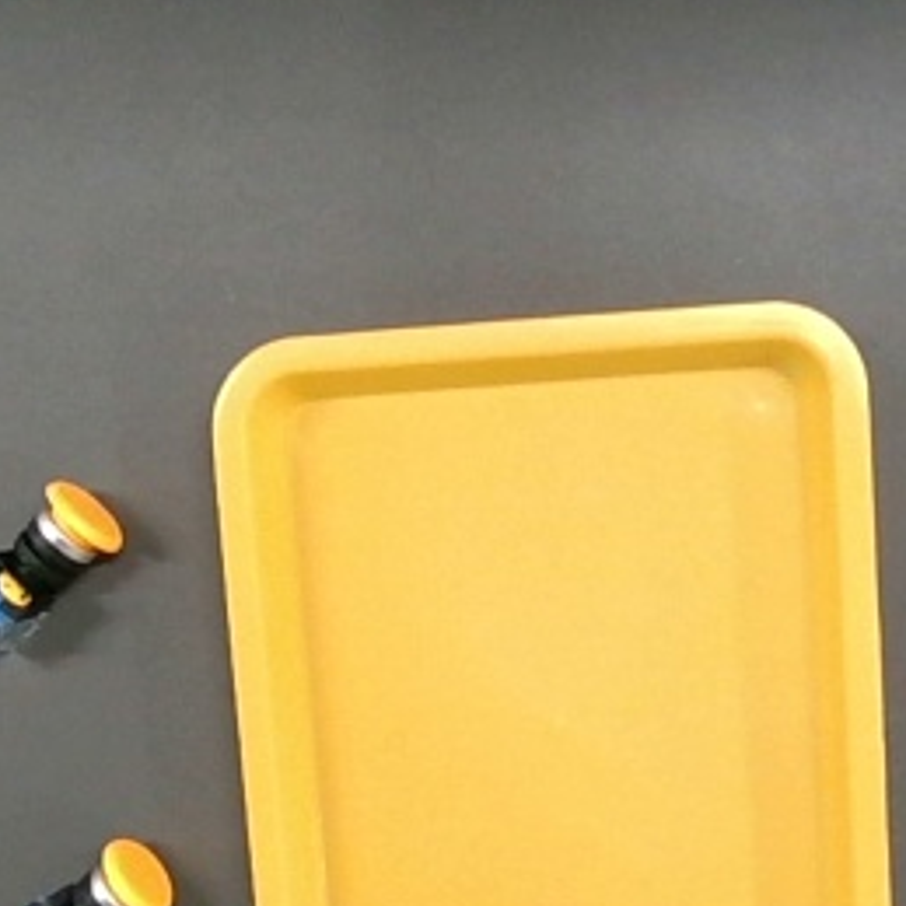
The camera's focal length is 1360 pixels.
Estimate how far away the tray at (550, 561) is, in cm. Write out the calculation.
Actual size ~ 26.4 cm
Opposite edges: (242, 736), (881, 699)
Apparent size = sqrt((881 - 242)**2 + (736 - 699)**2) = 640 px
Depth = focal length * actual size / apparent size = 1360 * 26.4 / 640 = 56.1 cm
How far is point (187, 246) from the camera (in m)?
0.58
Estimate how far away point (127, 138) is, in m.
0.57
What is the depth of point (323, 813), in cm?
59.5
